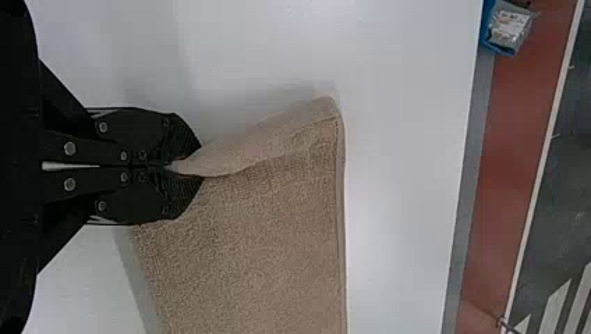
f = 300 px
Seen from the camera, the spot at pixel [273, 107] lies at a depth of 20.7 centimetres.
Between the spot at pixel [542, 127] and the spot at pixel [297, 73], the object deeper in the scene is the spot at pixel [542, 127].
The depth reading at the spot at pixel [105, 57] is 15.5 centimetres.
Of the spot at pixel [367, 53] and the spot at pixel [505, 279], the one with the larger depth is the spot at pixel [505, 279].
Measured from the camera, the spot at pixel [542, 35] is 172.5 centimetres away.
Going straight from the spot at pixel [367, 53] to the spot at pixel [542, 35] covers 213.7 centimetres.
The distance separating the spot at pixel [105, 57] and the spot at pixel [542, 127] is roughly 258.8 centimetres.
